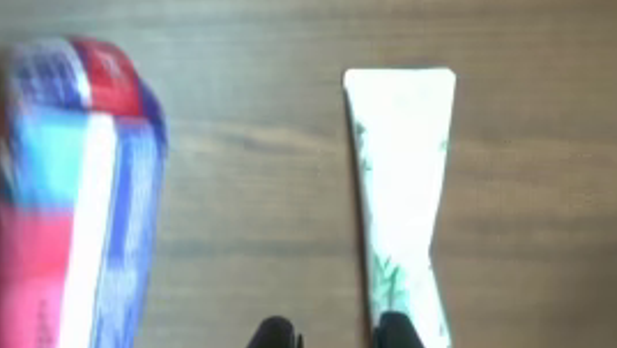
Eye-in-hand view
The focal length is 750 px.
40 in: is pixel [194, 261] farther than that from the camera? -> no
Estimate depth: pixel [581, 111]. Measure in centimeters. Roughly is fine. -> about 59 cm
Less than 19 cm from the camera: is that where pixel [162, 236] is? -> no
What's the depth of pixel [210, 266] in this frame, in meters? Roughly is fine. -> about 0.48 m
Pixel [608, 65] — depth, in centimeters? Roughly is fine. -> about 60 cm
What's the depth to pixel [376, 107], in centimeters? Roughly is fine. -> about 50 cm
